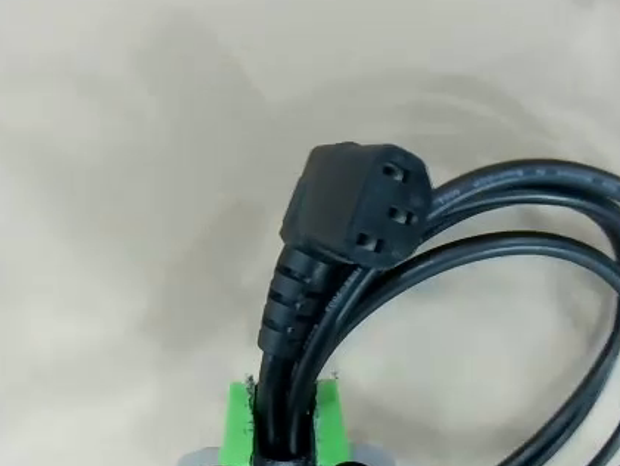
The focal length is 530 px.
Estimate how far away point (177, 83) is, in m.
0.15
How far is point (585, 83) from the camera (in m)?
0.15
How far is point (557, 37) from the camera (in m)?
0.15
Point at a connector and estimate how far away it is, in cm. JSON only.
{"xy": [363, 198], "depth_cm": 9.9}
